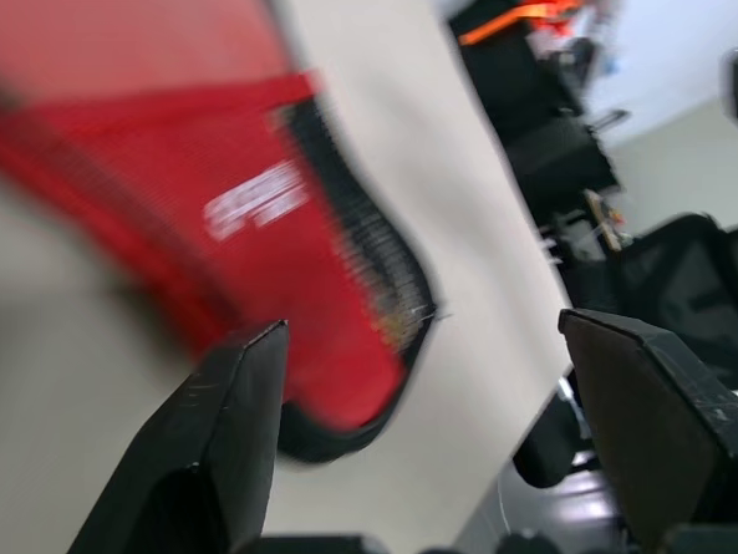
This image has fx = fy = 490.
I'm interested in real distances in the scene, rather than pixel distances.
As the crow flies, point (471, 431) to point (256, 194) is 16 cm.
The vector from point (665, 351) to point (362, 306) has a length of 11 cm.
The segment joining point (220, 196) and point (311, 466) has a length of 8 cm.
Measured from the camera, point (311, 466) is 15 cm away.
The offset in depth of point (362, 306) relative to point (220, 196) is 3 cm.
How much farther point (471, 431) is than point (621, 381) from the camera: 16 cm.
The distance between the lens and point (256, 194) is 15 cm.
